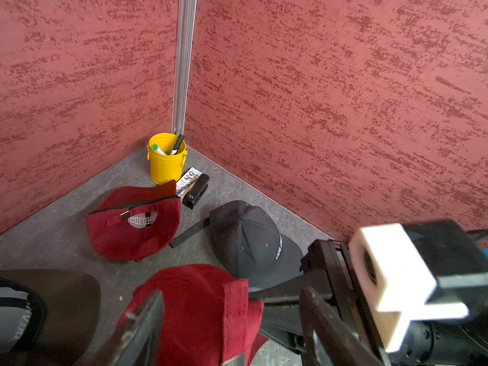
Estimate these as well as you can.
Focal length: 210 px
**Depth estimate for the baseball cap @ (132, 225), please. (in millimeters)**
501 mm

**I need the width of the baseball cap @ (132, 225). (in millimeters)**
182 mm

